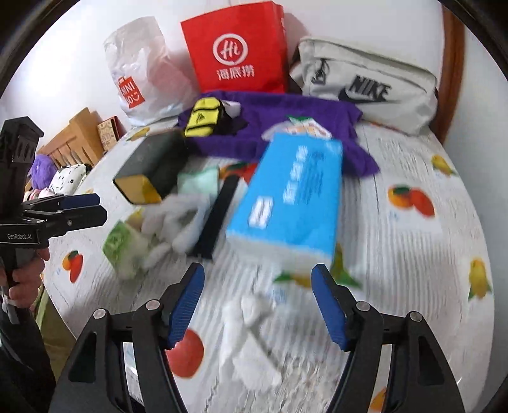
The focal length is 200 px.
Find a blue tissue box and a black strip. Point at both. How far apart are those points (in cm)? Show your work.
Blue tissue box: at (289, 197), depth ≈ 16.3 cm
Black strip: at (219, 216), depth ≈ 23.7 cm
Gap across the image ≈ 7.6 cm
Depth gap = 23.7 - 16.3 = 7.4 cm
Total distance = √(gap across the image² + depth gap²) = √(7.6² + 7.4²) = 10.6 cm
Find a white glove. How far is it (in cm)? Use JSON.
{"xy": [247, 332], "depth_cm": 15.4}
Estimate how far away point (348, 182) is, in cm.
24.5
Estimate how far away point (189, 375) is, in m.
0.129
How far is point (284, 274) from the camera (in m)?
0.183
